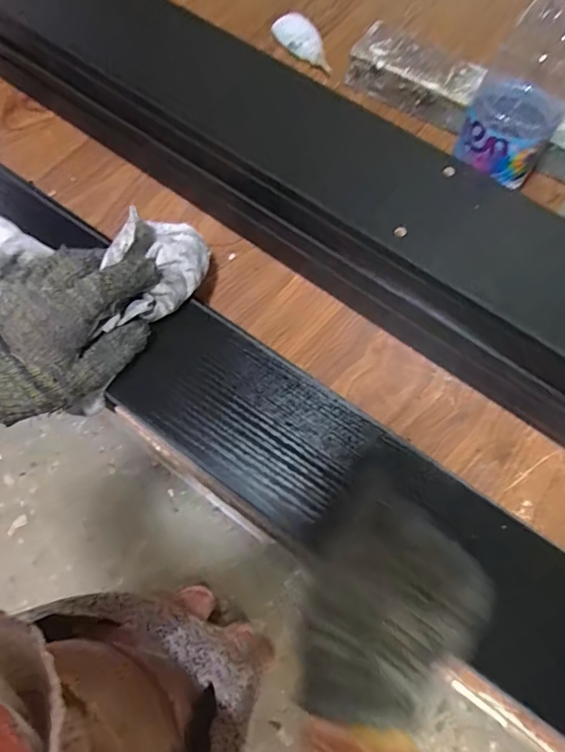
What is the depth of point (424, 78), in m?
0.497
